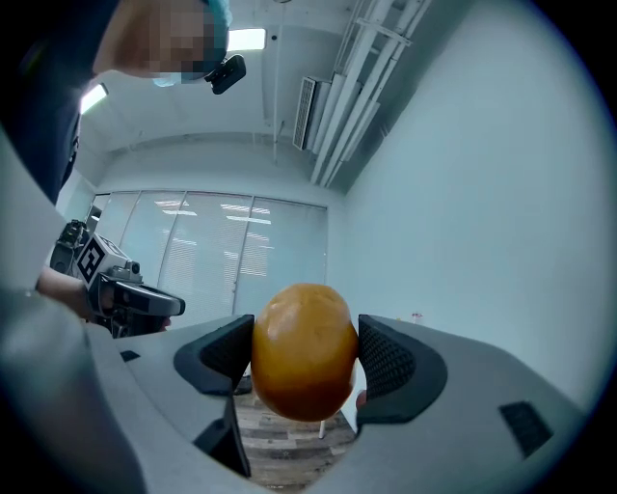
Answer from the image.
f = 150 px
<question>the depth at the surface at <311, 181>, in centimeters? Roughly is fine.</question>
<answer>233cm</answer>
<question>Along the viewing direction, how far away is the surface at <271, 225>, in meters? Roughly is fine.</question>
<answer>2.02m</answer>
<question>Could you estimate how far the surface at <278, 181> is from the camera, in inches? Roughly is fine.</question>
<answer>88in</answer>
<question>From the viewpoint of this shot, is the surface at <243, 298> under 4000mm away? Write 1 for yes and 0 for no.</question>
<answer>1</answer>
